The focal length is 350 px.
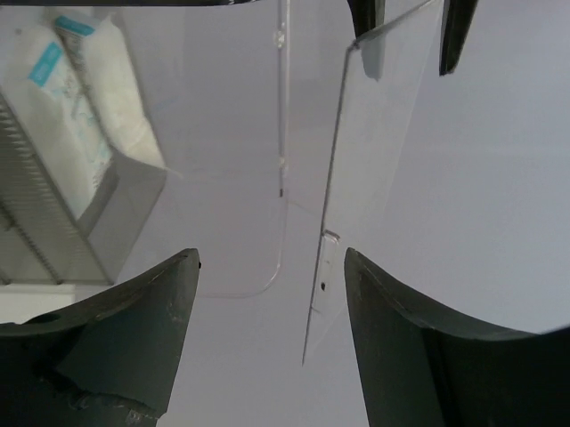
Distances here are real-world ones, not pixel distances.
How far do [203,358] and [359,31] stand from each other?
0.29 m

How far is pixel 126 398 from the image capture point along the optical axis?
0.09 metres

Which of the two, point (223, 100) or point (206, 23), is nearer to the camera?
point (206, 23)

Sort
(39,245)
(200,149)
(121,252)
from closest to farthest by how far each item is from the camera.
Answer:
1. (39,245)
2. (121,252)
3. (200,149)

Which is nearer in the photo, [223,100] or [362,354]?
[362,354]

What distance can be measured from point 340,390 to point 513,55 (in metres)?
0.42

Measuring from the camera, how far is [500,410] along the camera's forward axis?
4.9cm

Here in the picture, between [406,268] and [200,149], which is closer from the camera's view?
[406,268]

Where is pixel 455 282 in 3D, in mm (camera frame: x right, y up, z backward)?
(175, -65, -356)

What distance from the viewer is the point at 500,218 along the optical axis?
0.38 m

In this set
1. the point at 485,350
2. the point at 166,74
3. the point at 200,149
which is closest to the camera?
the point at 485,350

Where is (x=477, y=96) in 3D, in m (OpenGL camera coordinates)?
(0.234, 0.149, -0.420)

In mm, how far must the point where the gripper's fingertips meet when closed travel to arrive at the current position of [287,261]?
243

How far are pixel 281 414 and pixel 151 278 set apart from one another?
24.9 centimetres

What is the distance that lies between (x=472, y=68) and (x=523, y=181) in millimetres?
148

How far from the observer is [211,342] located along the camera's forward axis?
13.01 inches

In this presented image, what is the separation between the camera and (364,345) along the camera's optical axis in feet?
0.38

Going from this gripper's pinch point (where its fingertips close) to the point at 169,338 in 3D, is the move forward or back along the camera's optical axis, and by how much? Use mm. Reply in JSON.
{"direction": "back", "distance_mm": 32}

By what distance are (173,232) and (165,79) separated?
0.18 meters

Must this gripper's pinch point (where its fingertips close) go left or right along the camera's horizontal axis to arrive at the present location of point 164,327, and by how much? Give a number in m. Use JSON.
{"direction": "left", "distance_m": 0.032}

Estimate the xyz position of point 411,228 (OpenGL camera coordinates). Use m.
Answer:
(0.143, -0.011, -0.396)

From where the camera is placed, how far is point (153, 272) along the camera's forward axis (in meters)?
0.11

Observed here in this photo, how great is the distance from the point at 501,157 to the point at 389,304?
1.313ft

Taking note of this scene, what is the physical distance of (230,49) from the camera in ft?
1.32

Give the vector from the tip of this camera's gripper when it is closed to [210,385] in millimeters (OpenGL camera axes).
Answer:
(-61, -134, -162)

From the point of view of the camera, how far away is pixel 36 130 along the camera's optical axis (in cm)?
25.8

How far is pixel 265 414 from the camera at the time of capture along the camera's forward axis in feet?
0.99
